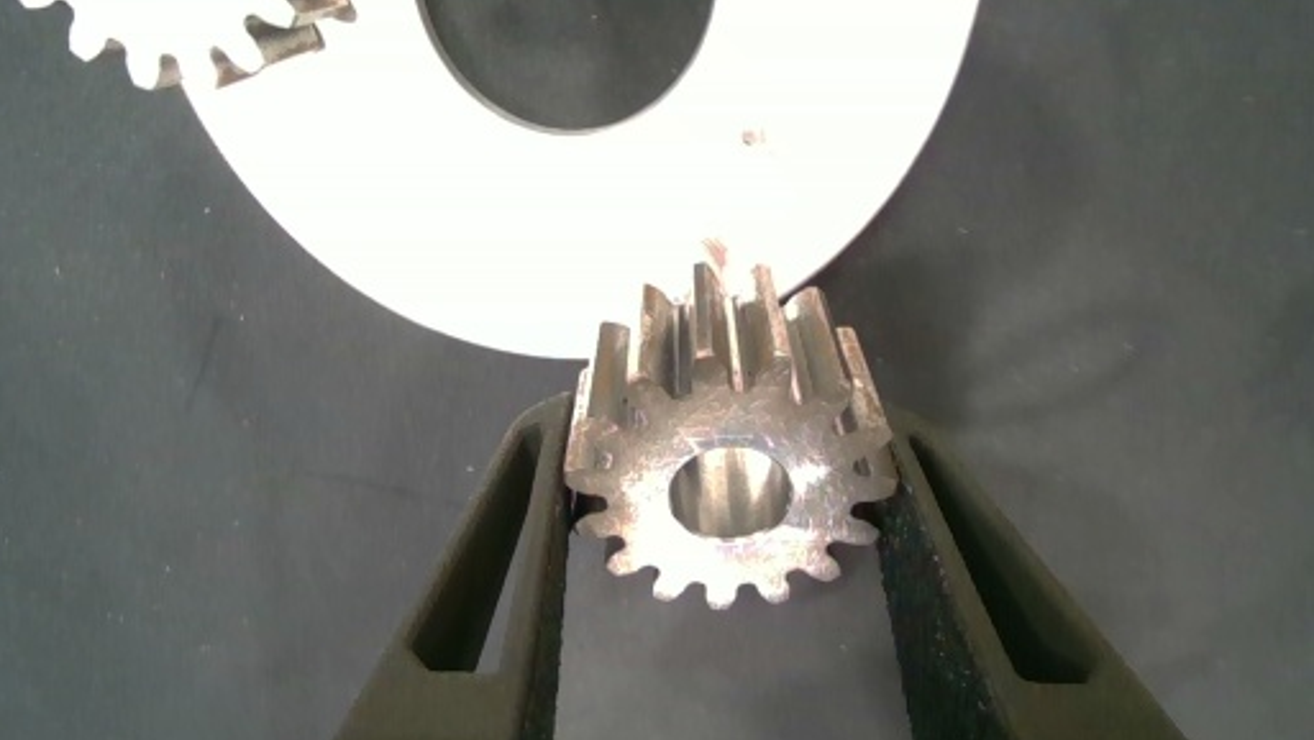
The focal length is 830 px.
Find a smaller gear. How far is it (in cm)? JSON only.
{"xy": [726, 480], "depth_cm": 11.3}
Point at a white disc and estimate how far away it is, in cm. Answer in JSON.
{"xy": [598, 147], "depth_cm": 15.4}
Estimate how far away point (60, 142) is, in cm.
15.6
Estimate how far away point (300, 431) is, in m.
0.190
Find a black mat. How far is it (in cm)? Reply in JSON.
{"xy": [85, 505], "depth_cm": 19.8}
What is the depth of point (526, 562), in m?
0.090
